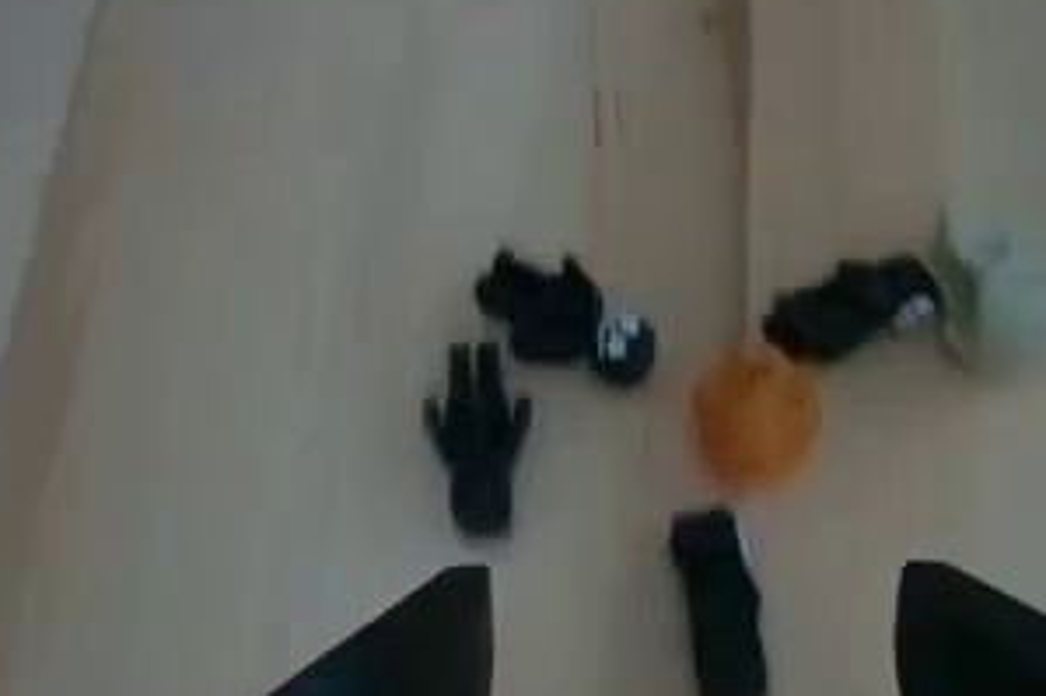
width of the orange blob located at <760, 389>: 2.3 centimeters
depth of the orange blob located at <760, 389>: 20.2 centimeters
